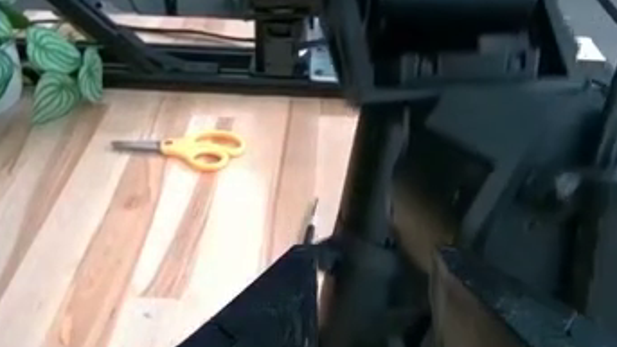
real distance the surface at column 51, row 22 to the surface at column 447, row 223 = 62.0 centimetres.
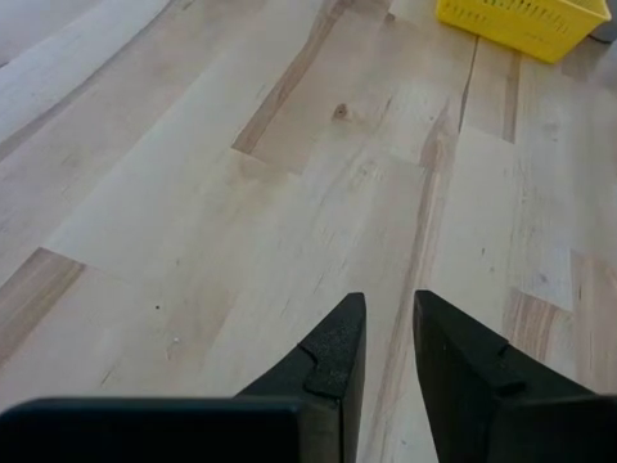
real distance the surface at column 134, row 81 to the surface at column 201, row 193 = 9.2 centimetres.
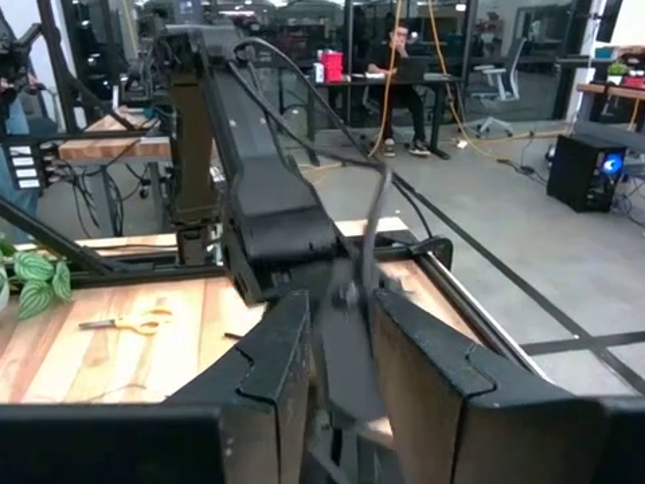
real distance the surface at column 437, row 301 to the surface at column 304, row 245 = 41.8 centimetres.
